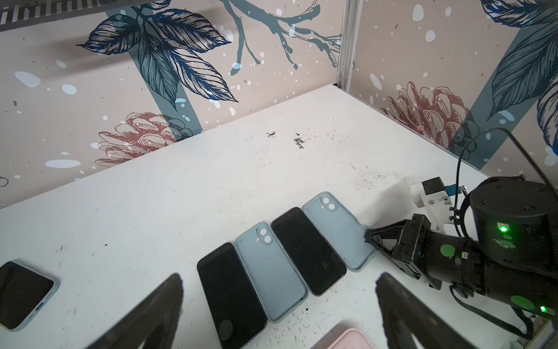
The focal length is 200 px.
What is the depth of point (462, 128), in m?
0.494
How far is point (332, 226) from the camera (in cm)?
39.0
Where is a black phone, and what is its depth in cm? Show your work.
Position in the image: (318, 263)
Opposite edges: (292, 260), (325, 239)
Span in the image = sqrt((325 - 292)**2 + (260 - 239)**2) = 39 px
True span ~ 7.1 cm
Depth = focal length * true span / span in the image = 200 * 7.1 / 39 = 36.4 cm
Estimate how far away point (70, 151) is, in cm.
52.2
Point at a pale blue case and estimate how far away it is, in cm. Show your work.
Position in the image: (280, 286)
Opposite edges: (251, 281), (290, 260)
Span in the image = sqrt((290 - 251)**2 + (281 - 260)**2) = 44 px
True span ~ 7.5 cm
Depth = focal length * true span / span in the image = 200 * 7.5 / 44 = 34.1 cm
